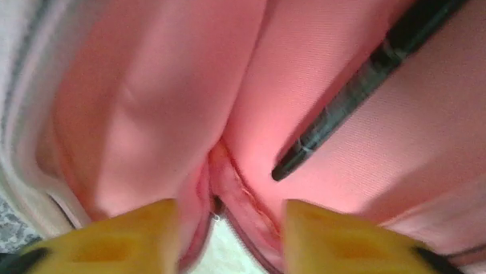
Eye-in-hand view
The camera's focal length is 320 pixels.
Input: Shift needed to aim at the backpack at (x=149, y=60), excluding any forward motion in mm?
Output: 22 millimeters left; 45 millimeters up
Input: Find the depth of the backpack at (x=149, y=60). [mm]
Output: 83 millimeters
